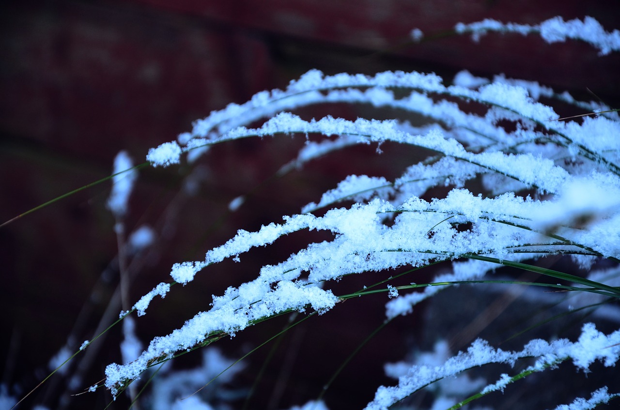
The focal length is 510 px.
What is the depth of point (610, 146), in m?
0.323
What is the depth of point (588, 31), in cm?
34.6
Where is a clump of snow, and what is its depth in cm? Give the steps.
Position in the image: (149, 298)
Edges: (120, 316), (169, 283)
Apparent size = √((169 - 120)² + (316 - 283)²) = 59 px
Real size ≈ 3.5 cm
Depth = focal length × real size / apparent size = 510 × 3.5 / 59 = 30.3 cm
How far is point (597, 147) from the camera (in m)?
0.322
